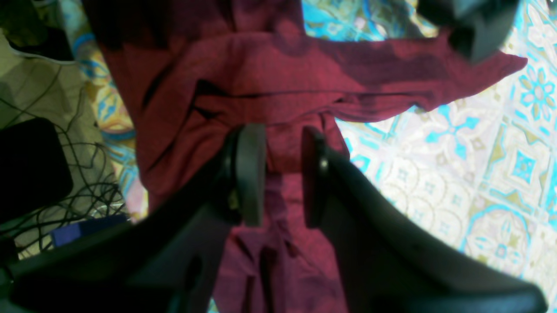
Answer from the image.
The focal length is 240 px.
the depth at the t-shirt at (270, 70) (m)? 0.184 m
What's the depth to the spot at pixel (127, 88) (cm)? 17.5 cm
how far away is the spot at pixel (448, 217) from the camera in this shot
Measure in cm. 21.3 cm
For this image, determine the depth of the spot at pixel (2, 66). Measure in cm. 76.7 cm
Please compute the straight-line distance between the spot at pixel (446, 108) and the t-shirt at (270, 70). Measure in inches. 6.7 in
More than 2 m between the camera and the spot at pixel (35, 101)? no
